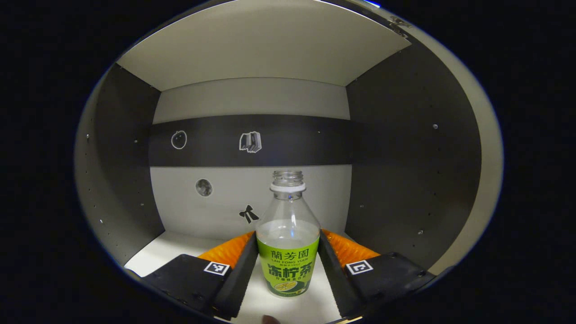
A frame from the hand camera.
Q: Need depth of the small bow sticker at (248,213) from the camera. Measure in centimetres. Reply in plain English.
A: The distance from the camera to the small bow sticker at (248,213) is 27.5cm.
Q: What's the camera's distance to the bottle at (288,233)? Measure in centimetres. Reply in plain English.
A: Along the camera's viewing axis, the bottle at (288,233) is 10.4cm out.
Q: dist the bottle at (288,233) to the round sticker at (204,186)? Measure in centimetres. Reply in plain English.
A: Measured point to point, the bottle at (288,233) and the round sticker at (204,186) are 23.1cm apart.
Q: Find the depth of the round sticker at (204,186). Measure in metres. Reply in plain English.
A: From the viewpoint of this photo, the round sticker at (204,186) is 0.258m away.
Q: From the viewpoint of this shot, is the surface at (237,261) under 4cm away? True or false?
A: false
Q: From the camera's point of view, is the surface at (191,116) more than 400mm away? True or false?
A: false
